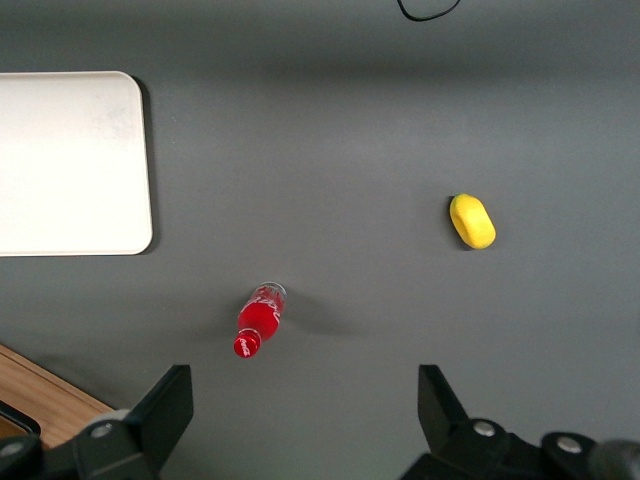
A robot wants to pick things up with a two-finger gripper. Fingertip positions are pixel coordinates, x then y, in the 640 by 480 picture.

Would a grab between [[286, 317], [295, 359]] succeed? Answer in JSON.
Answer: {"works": false, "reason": "misses"}

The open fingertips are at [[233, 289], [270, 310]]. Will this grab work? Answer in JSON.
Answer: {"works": false, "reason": "misses"}

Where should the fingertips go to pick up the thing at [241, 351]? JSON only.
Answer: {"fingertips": [[231, 328], [269, 345]]}

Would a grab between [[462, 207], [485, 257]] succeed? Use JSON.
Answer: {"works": false, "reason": "finger_hits_object"}

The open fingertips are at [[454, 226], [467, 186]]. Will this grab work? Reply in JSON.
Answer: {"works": false, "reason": "slips"}

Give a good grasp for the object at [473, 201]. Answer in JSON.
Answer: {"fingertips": [[441, 230], [492, 204]]}

